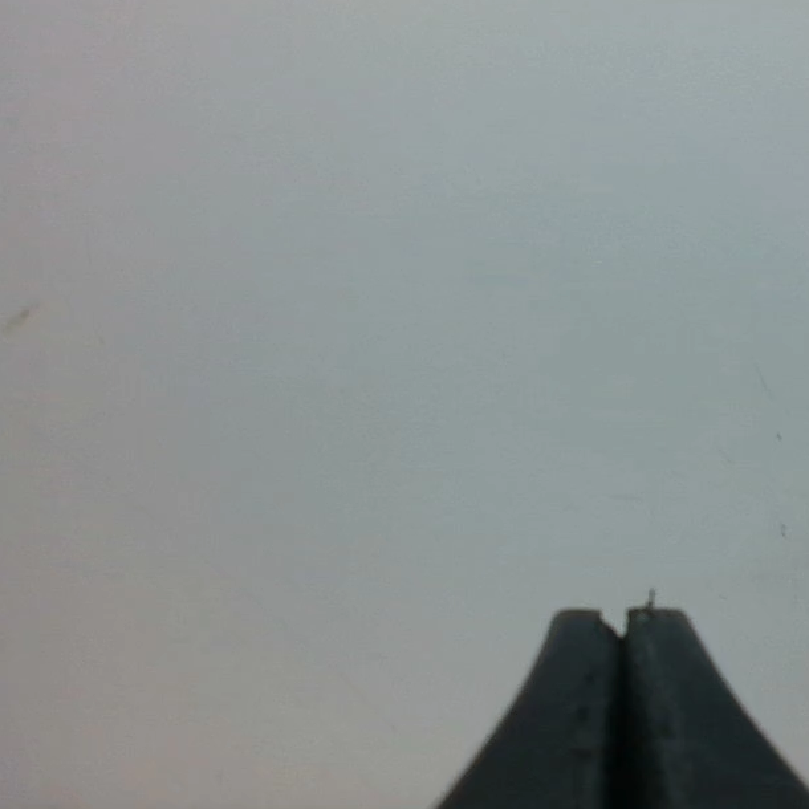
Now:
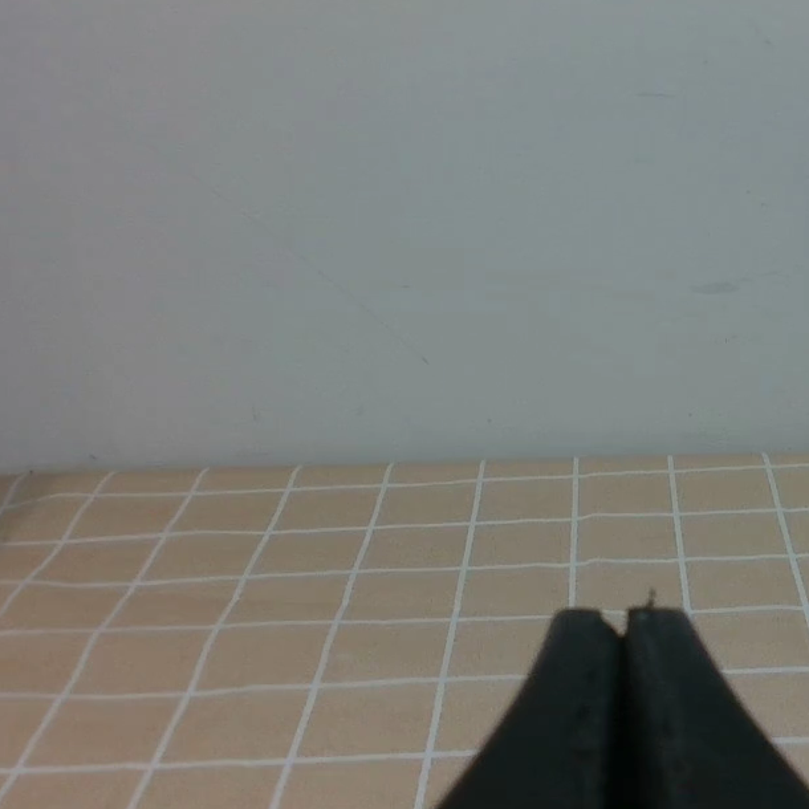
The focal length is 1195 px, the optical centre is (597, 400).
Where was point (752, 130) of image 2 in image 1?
[712, 529]
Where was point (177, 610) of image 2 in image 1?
out of view
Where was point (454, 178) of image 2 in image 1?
[435, 558]
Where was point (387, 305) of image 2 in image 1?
[361, 672]
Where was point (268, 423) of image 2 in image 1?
[231, 783]
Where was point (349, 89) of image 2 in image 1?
[346, 476]
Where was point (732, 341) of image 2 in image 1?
hidden
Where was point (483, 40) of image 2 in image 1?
[472, 440]
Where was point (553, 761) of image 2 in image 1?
on the gripper
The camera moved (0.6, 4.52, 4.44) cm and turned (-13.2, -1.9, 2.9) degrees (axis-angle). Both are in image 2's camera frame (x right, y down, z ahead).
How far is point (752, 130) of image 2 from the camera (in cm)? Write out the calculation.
Same point in image 1: (712, 529)
Lens distortion: small
Without the rotation = (712, 529) rotated by (13.2, 1.9, -2.9) degrees = (752, 245)
Shift in y = 245 - 130 = 115 px
Pixels from centre = 245 - 400 = -155 px
Depth = (focal length · move down - pixels from centre · move ahead) / shift = (1195 · 4.52 - (-155) · 4.44) / 115 = (5401.4 - (-688.2)) / 115 = 6089.6 / 115 = 53.0 cm
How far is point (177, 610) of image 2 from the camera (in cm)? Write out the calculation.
Same point in image 1: out of view, so can't triangulate
Estimated depth ≈ 47.7 cm
